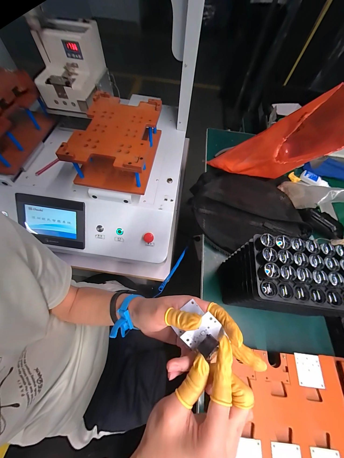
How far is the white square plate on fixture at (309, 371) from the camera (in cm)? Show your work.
Edges: (294, 353), (324, 389)
Actual span ≈ 8.3 cm
Apparent span = √((324 - 294)² + (389 - 353)²) = 47 px
Focal length ≈ 170 px
Depth = focal length · actual span / apparent span = 170 · 8.3 / 47 = 30.0 cm
